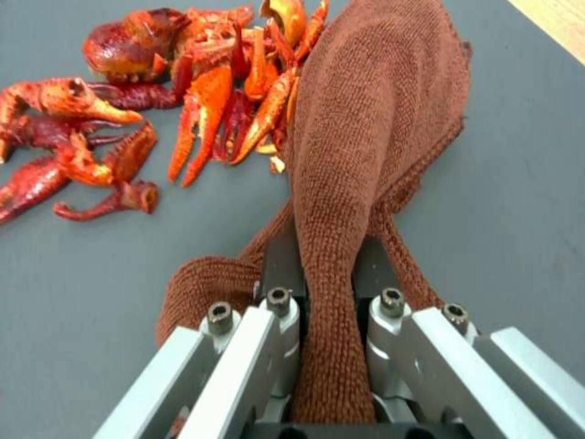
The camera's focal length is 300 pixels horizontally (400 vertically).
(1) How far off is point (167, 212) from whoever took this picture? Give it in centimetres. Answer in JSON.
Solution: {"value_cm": 14}
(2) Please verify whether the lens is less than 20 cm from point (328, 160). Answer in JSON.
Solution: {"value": true}
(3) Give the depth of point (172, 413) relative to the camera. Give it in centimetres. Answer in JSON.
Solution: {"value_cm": 7}
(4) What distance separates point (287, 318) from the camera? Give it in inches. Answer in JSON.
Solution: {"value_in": 3}
